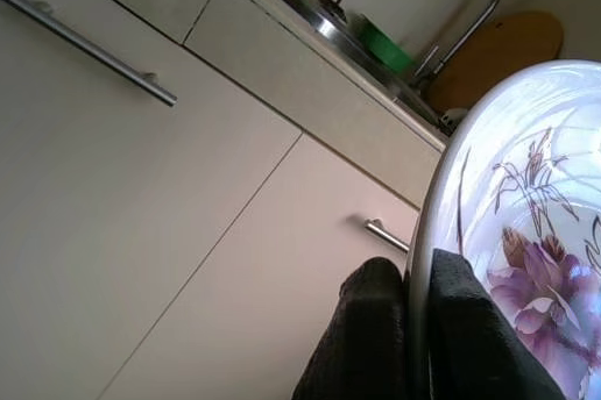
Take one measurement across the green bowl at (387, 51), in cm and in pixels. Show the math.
True size ≈ 11.4 cm
Edges: (362, 29), (405, 68)
Apparent size = √((405 - 362)² + (68 - 29)²) = 58 px
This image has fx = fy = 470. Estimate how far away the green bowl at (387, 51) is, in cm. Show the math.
Depth = focal length · true size / apparent size = 470 · 11.4 / 58 = 92.4 cm
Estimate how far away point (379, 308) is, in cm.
7.1
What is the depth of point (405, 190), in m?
0.568
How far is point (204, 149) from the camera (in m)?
0.491
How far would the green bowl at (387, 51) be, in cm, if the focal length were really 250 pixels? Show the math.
Depth = focal length · true size / apparent size = 250 · 11.4 / 58 = 49.1 cm
